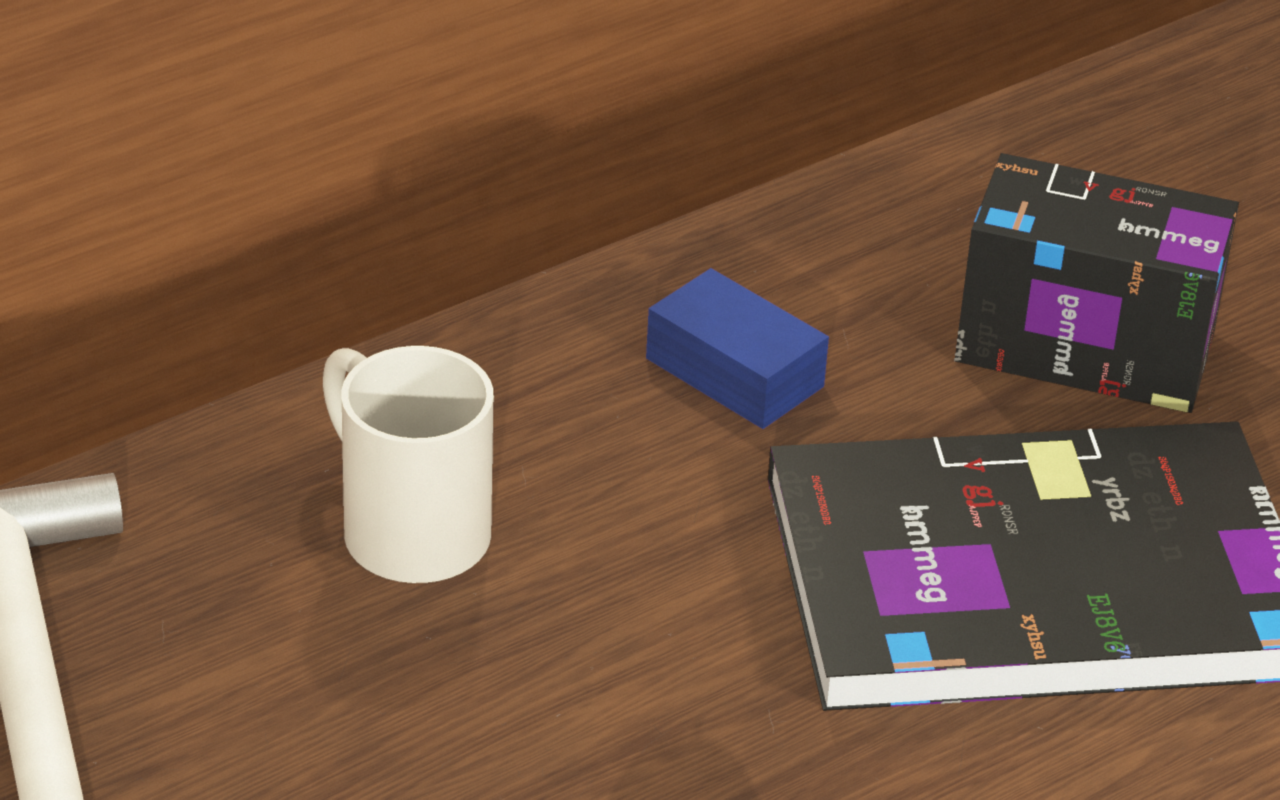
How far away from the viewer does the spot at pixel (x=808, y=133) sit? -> ~214 cm
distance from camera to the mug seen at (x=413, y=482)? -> ~145 cm
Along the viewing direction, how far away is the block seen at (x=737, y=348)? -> ~158 cm
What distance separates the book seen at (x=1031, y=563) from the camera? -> ~148 cm
